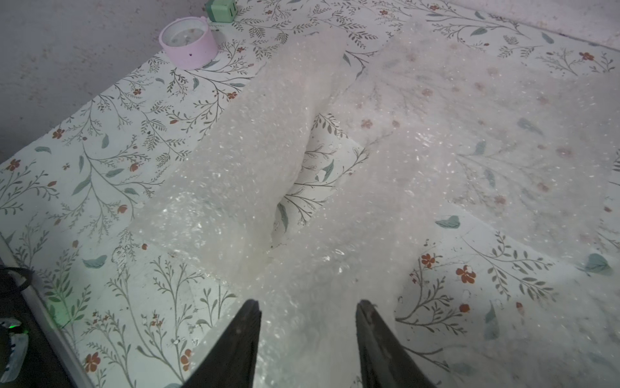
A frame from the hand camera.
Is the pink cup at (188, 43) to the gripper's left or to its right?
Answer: left
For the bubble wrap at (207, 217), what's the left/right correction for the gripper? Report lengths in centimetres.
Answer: left by 7.4 cm
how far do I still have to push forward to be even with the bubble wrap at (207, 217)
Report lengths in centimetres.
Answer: 7.1 cm
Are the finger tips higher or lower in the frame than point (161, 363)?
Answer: higher
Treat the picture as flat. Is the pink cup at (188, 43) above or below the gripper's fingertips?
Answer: above
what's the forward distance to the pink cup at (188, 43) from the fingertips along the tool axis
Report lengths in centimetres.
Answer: 37.0 cm
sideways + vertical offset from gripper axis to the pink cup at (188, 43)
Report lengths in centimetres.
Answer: left by 20.7 cm; up by 13.2 cm
